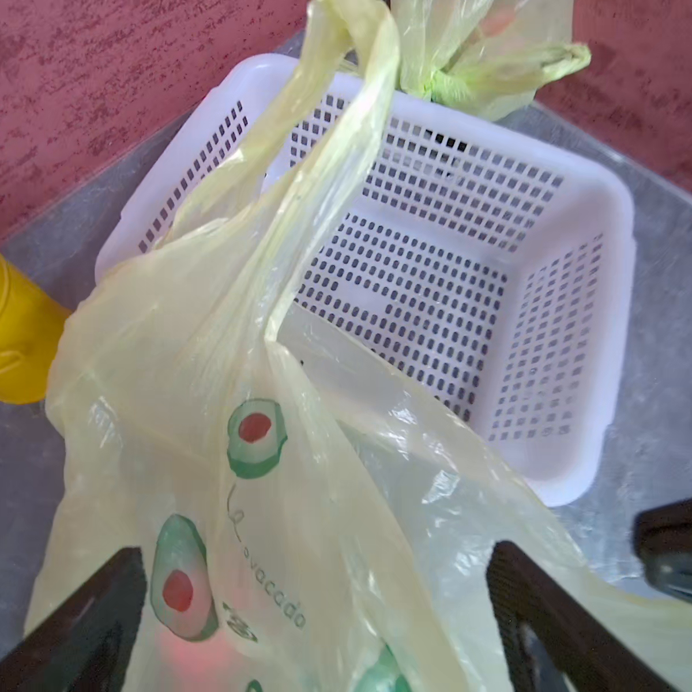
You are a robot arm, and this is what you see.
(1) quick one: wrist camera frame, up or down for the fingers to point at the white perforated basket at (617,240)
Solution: Up.
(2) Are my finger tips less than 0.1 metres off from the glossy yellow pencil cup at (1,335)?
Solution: No.
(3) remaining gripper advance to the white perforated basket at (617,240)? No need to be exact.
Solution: 0.23 metres.
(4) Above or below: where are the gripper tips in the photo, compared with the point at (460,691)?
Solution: Above.
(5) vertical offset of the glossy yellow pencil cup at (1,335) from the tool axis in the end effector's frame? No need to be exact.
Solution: Down 0.03 metres.
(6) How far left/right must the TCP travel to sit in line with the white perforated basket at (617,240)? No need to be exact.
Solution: Right 0.23 metres.
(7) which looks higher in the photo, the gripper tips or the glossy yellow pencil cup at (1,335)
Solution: The glossy yellow pencil cup at (1,335).
